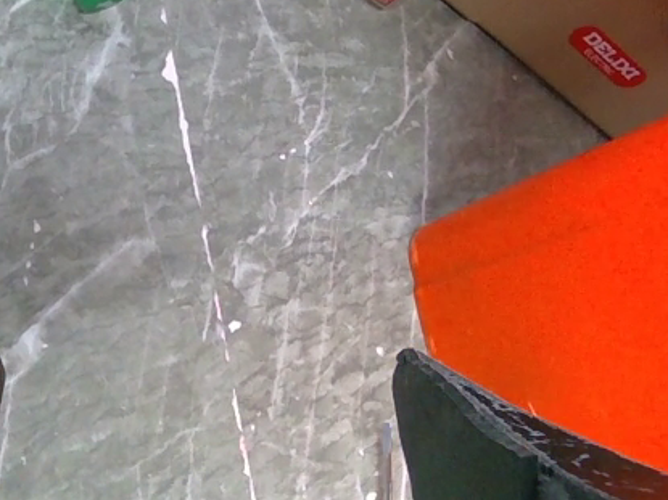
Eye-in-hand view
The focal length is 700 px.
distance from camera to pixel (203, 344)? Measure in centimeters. 39.7cm.
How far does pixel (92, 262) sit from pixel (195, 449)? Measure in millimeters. 119mm.
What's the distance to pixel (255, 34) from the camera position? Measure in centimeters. 47.6cm.
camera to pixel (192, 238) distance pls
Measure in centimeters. 40.9cm.
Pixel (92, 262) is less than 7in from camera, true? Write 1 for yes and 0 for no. 0
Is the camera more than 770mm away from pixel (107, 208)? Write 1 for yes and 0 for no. 0
